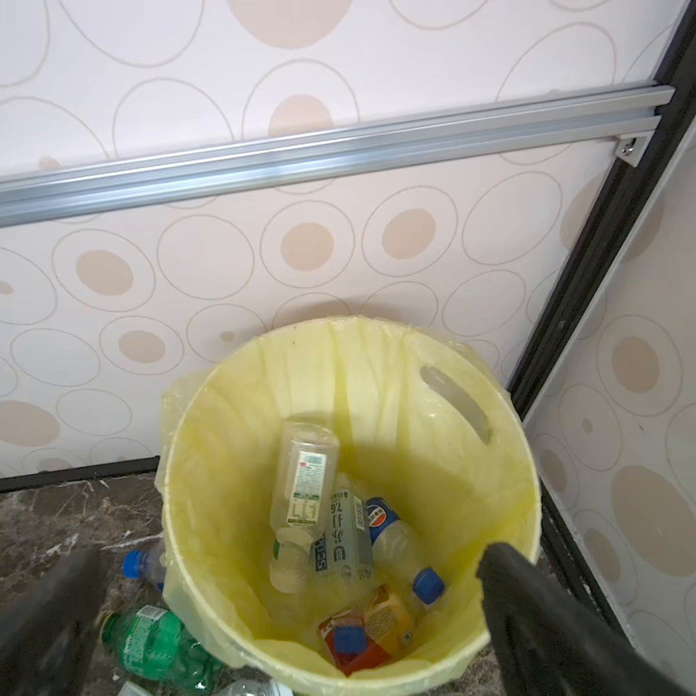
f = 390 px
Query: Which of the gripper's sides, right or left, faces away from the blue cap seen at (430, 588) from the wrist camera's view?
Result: Left.
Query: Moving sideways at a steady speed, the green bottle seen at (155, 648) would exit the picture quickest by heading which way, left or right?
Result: Left.
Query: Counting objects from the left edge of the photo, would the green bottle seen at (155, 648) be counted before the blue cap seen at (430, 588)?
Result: Yes.
